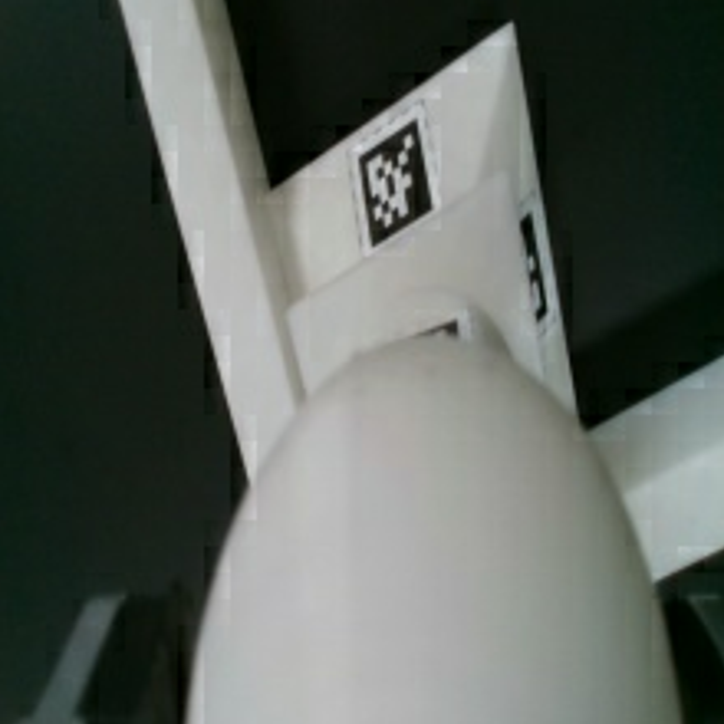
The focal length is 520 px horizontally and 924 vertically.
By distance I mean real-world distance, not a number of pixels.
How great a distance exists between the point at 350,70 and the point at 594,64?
3.18 inches

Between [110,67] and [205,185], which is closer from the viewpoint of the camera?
[205,185]

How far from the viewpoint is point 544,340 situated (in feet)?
0.568

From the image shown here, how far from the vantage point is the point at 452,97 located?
0.537 feet

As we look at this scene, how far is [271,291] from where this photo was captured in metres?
0.168

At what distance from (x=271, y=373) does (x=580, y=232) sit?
110 mm

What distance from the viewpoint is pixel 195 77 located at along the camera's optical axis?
0.154 meters

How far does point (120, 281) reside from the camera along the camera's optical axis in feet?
0.653

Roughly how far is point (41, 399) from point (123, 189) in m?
0.063

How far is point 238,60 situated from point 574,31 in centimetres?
11.3

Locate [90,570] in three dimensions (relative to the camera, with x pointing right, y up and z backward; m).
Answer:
(-0.114, -0.050, -0.222)

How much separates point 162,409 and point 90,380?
0.096ft

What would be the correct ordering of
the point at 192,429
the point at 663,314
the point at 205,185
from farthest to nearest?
the point at 192,429 > the point at 663,314 > the point at 205,185

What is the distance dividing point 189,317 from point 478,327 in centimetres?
12.6

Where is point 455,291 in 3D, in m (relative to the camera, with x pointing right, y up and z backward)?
(0.022, 0.009, -0.122)

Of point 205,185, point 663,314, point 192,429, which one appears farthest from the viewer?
point 192,429

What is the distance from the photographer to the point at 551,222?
181 mm

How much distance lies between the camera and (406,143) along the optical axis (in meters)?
0.167

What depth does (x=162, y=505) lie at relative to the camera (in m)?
0.214

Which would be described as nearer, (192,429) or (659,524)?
(659,524)

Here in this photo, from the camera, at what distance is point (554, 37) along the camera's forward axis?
0.560 ft

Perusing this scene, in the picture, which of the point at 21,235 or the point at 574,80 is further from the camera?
the point at 21,235

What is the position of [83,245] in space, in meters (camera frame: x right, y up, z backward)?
(-0.105, 0.025, -0.198)
